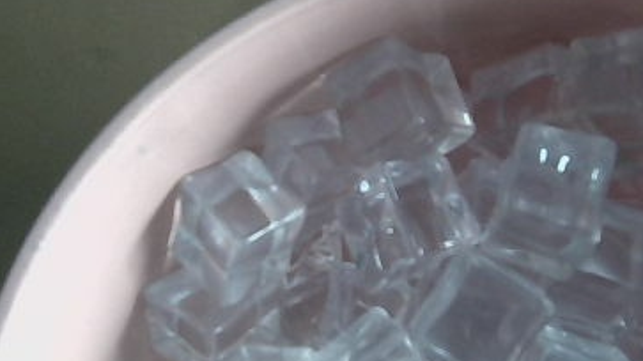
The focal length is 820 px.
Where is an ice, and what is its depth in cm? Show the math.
Pixel: (241, 222)
Endpoints: (185, 177), (282, 275)
Apparent size = sqrt((282 - 185)^2 + (275 - 177)^2) = 138 px
True size: about 3.1 cm
Depth = focal length * true size / apparent size = 820 * 3.1 / 138 = 18.4 cm
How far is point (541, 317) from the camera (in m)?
0.173
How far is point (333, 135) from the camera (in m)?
0.180
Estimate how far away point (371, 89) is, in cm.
17.6
